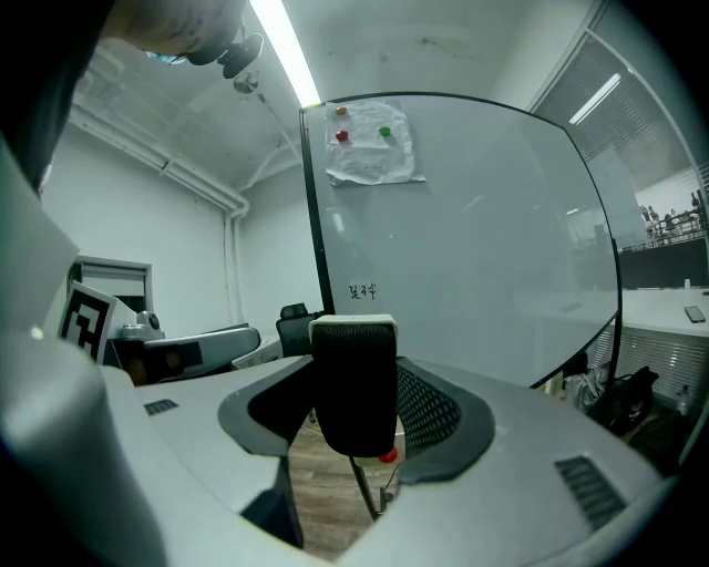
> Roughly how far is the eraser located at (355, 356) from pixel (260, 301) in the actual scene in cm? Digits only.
275.0
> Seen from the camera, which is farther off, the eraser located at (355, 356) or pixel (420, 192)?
pixel (420, 192)
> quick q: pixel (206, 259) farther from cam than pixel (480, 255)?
Yes
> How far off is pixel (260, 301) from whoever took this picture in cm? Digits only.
241.0
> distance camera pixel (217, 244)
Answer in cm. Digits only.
220.1
